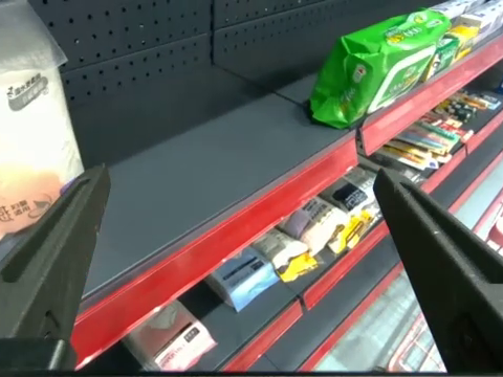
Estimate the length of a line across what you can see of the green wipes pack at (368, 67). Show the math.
True size ~ 21.7 cm
Endpoints: (309, 102), (449, 21)
Apparent size = sqrt((449 - 309)**2 + (102 - 21)**2) = 162 px
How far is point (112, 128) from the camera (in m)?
0.48
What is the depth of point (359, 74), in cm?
39.9
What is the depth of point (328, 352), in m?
1.15
